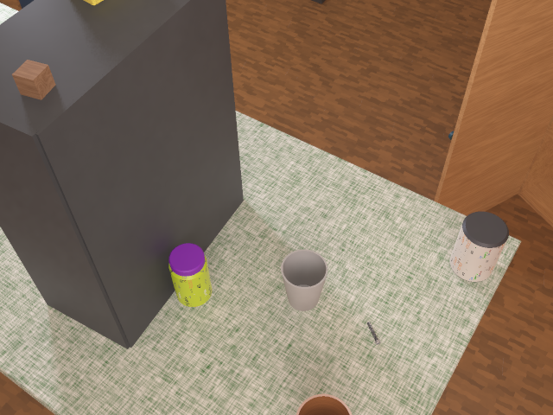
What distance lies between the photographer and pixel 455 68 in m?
2.602

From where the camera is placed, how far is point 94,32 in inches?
28.74

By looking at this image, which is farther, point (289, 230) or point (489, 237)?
point (289, 230)

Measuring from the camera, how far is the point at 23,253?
90.8cm

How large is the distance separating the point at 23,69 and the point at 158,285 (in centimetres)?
44.7

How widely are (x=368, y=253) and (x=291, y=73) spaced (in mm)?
1640

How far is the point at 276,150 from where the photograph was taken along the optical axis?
126.6cm

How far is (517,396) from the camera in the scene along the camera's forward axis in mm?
1701

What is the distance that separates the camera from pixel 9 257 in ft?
3.629

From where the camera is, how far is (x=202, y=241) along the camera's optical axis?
42.61 inches

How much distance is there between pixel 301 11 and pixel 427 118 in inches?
34.67

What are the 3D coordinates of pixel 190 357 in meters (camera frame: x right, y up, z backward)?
(-0.137, -0.239, -0.978)

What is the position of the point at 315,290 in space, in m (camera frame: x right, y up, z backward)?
(0.062, -0.132, -0.969)

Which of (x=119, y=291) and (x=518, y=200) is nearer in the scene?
(x=119, y=291)

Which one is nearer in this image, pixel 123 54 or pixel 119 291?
pixel 123 54

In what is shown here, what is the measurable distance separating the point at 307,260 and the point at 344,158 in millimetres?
1313

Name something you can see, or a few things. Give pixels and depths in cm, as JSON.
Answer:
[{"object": "can", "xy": [479, 245], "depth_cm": 97.8}, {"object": "jar", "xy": [190, 275], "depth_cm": 95.9}]

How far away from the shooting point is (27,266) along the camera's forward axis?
945mm
